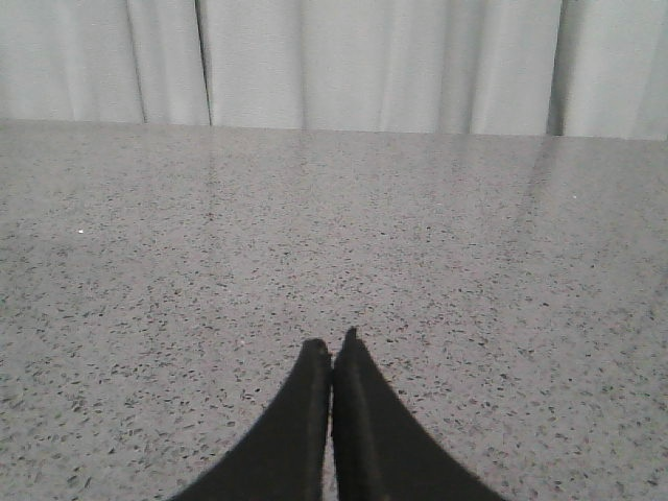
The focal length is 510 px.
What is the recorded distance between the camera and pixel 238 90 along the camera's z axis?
563 millimetres

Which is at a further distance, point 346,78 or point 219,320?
point 346,78

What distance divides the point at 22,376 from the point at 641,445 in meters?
0.250

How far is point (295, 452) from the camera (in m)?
0.071

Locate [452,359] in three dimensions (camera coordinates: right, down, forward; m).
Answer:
(0.054, 0.060, 0.239)

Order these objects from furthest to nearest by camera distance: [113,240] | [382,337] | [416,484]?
[113,240] → [382,337] → [416,484]

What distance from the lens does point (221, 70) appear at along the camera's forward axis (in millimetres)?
552

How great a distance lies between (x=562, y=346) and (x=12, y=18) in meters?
0.588

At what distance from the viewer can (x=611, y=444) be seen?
199 mm

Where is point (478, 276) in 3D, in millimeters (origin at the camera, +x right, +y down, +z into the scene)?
(86, 28, 309)

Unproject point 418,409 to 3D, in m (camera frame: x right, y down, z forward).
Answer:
(0.034, 0.073, 0.210)

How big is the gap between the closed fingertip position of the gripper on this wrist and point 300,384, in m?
0.027

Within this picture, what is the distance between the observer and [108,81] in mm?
556

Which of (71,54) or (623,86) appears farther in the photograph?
(623,86)

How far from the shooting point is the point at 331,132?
0.585 m

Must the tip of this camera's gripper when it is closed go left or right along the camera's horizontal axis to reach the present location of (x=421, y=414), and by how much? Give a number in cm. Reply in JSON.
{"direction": "right", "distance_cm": 3.5}

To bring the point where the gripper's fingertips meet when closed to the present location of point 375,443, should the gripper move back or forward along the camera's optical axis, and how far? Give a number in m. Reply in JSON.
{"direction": "back", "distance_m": 0.042}

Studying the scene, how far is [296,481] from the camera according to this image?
0.064m

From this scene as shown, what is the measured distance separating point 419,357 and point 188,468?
0.110 m

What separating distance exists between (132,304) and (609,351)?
238mm

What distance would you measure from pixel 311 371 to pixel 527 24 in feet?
1.838

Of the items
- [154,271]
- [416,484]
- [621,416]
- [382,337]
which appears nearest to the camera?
[416,484]

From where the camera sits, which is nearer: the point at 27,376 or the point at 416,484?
the point at 416,484

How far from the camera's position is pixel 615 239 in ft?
1.202

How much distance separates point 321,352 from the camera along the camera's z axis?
104 millimetres

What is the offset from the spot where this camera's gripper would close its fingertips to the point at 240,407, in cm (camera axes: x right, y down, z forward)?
(-3.7, 3.8, 9.0)

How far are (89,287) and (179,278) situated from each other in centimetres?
4.6
